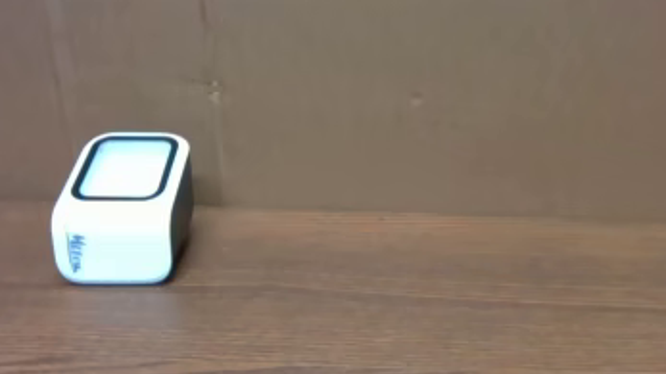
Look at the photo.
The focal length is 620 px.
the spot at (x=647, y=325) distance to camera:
44 cm
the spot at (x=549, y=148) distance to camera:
60 cm
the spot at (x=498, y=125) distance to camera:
60 cm
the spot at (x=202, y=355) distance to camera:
42 cm
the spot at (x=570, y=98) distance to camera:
58 cm
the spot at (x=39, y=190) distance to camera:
68 cm
